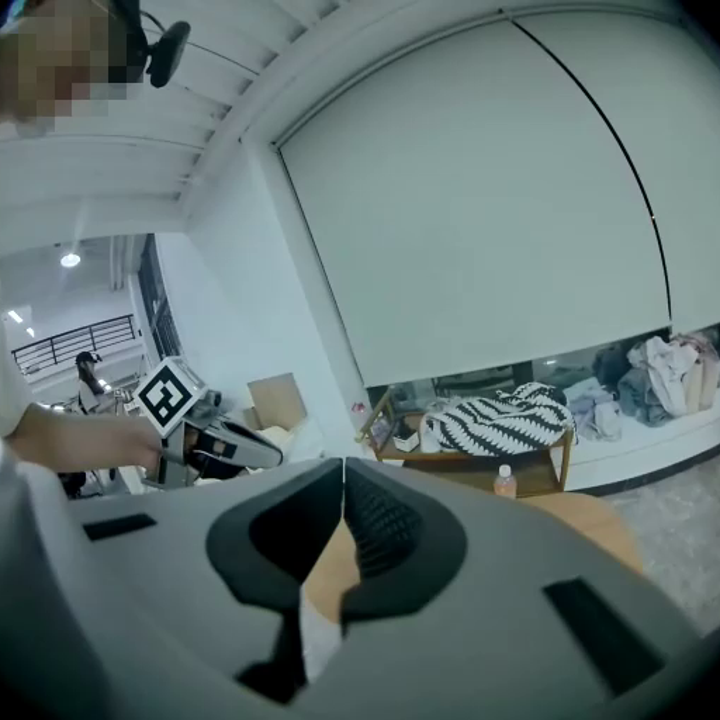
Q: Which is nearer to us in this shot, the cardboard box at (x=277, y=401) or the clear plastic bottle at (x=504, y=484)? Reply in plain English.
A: The closer one is the clear plastic bottle.
